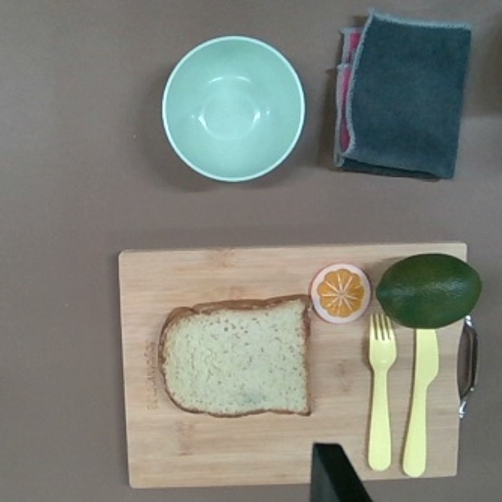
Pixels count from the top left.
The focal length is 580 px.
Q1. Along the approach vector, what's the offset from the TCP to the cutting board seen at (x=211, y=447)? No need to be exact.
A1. 39 centimeters

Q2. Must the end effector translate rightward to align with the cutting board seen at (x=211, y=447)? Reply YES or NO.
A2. YES

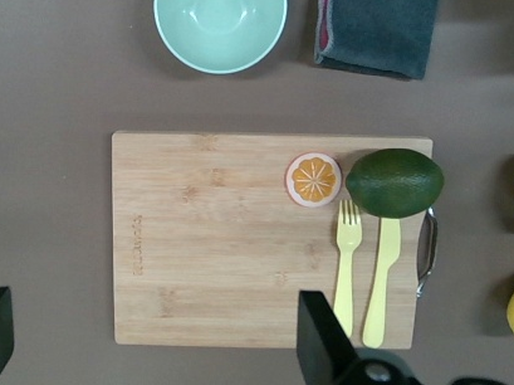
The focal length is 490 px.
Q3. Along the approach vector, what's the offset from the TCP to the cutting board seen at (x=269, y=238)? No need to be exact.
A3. 34 centimeters

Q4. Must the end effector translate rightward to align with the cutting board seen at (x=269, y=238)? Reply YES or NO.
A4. YES

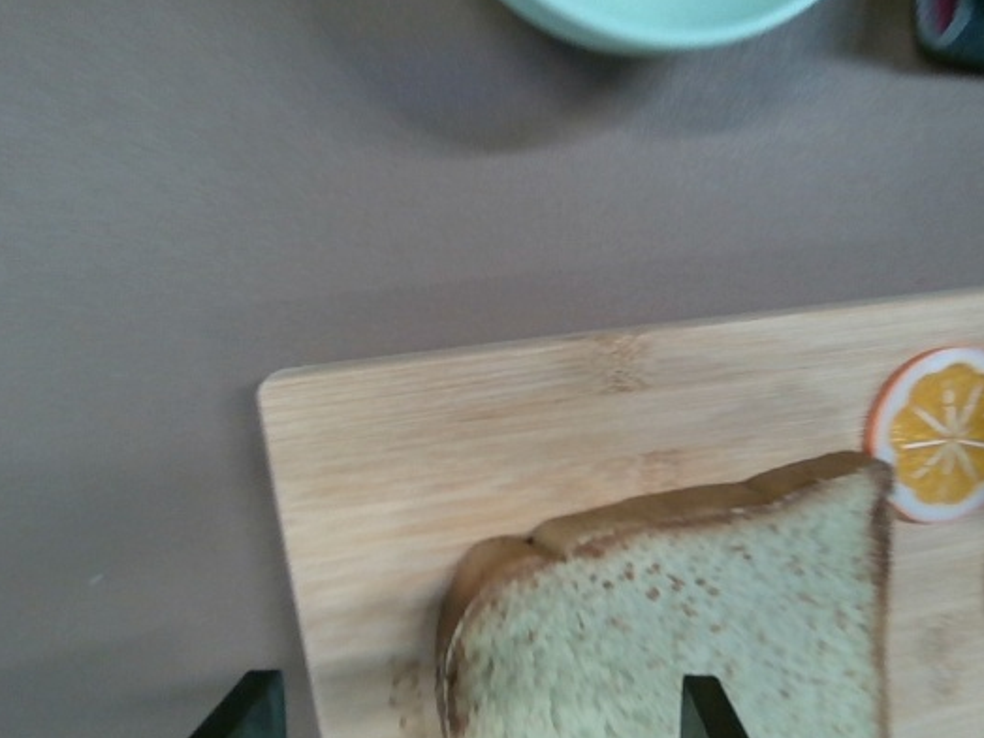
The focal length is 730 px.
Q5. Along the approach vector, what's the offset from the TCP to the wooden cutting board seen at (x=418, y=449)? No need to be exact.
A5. 5 centimeters

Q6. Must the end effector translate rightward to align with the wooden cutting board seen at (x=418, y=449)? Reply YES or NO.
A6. NO

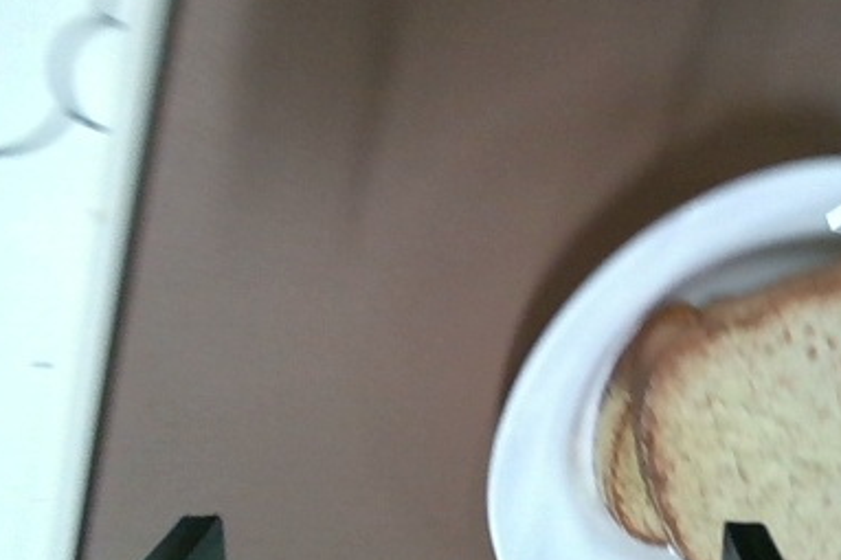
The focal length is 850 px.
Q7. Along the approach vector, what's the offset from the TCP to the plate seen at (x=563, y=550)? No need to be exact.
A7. 15 centimeters

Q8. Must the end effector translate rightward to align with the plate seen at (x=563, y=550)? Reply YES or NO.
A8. YES

